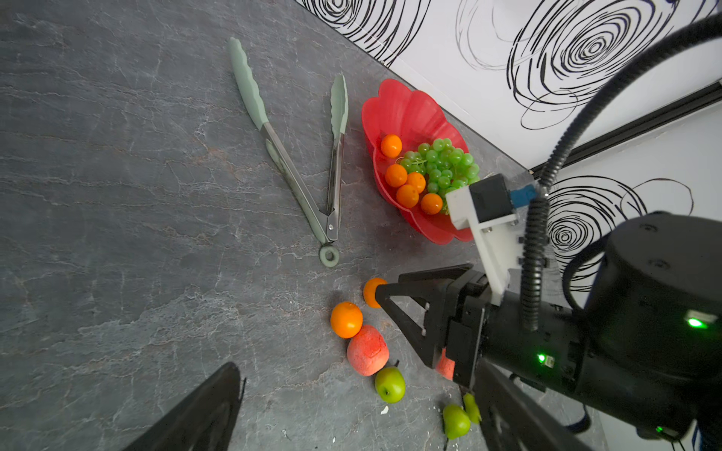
[INFO] fingertip move to the red bowl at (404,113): Right: 8.2 cm, up: 5.9 cm, forward: 39.6 cm.
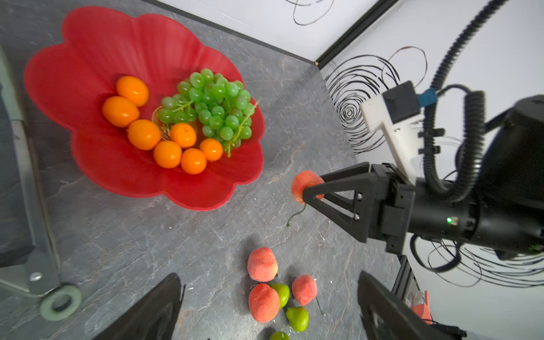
[INFO] fingertip move to the red fruit bowl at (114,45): Left: 18.2 cm, up: 11.3 cm, forward: 20.6 cm.
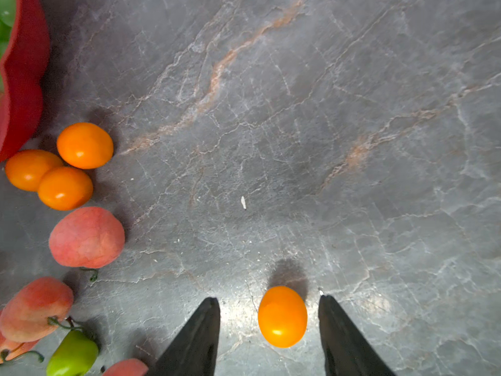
[INFO] fingertip move to the red scalloped fruit bowl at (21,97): Left: 17.6 cm, up: 7.3 cm, forward: 10.3 cm.
